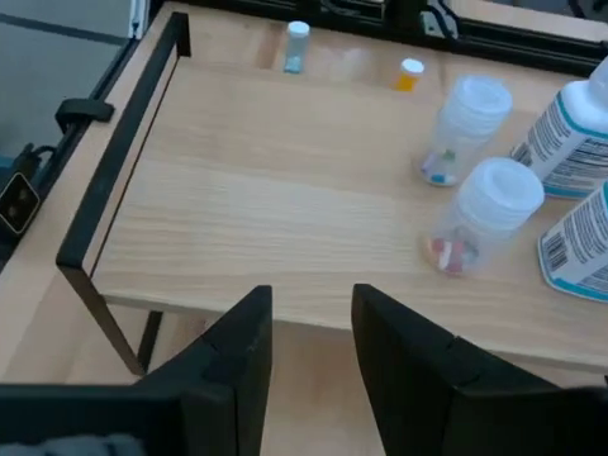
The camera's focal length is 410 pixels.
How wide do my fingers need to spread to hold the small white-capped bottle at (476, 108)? roughly 2.9 cm
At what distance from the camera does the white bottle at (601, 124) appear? roughly 21.4 cm
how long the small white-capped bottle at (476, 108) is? roughly 6.5 cm
